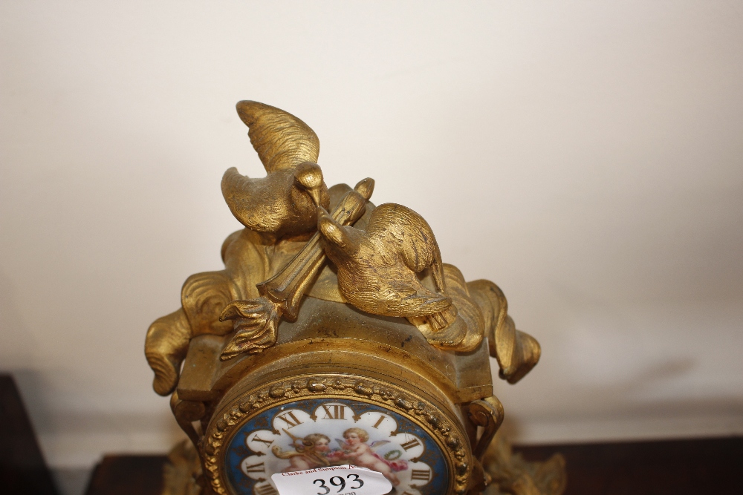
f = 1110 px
[request] Could a parallel gripper set to 3.1 inches close around the gilded bird figure located at [281, 178]?
[reply] Yes
[request] What depth would a depth sensor at the camera report for the gilded bird figure located at [281, 178]?
[reply] 16.7 inches
